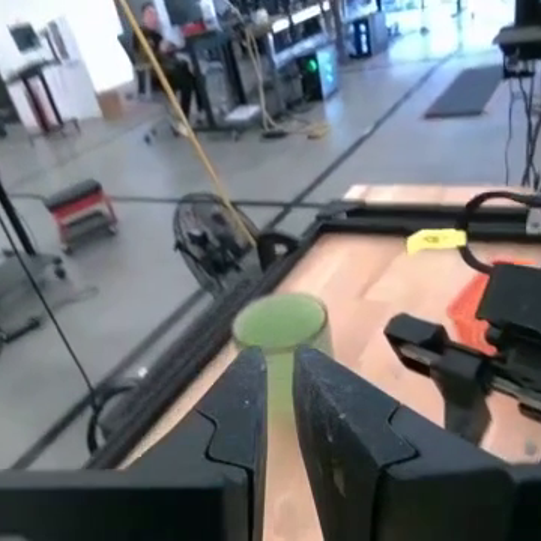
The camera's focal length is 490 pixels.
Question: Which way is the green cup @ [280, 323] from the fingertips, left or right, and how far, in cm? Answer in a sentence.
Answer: I need to move sideways to line up with the green cup @ [280, 323], and the move is 3.5 cm to the right.

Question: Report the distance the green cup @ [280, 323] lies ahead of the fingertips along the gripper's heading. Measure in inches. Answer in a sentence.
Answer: Looking down the gripper's axis, the fingertips are behind the green cup @ [280, 323] by 11.9 in.

